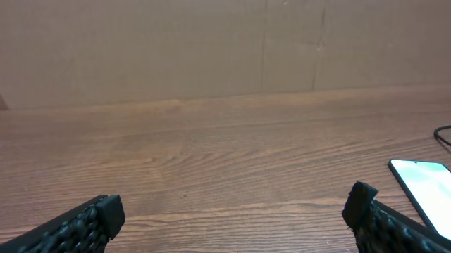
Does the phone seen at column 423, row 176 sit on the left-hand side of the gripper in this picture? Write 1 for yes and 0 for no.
0

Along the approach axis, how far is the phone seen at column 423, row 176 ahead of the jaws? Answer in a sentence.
Measured along the approach axis, the fingertips are short of the phone seen at column 423, row 176 by 19.0 cm.

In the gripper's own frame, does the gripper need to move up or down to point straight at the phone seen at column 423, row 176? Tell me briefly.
It's down.

